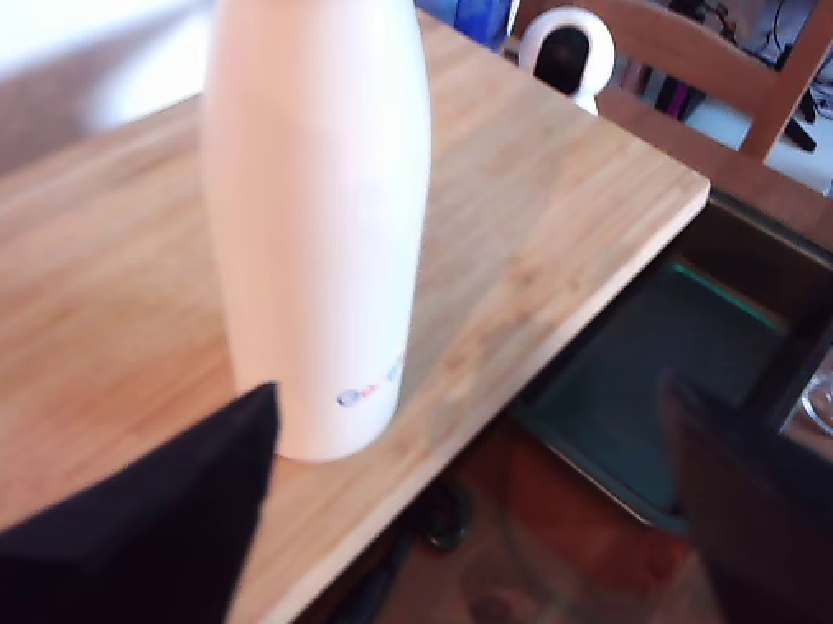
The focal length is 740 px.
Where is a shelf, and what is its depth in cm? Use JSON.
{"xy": [565, 214], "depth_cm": 42.7}
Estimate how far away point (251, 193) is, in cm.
20.1
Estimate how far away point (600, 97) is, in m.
0.747
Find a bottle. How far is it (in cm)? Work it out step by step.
Pixel: (315, 167)
Edge pixels: (201, 149), (430, 149)
Span in pixels = 430 - 201 = 229 px
Actual span ~ 6.4 cm
Depth = focal length * actual span / span in pixels = 740 * 6.4 / 229 = 20.7 cm
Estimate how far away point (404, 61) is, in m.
0.194
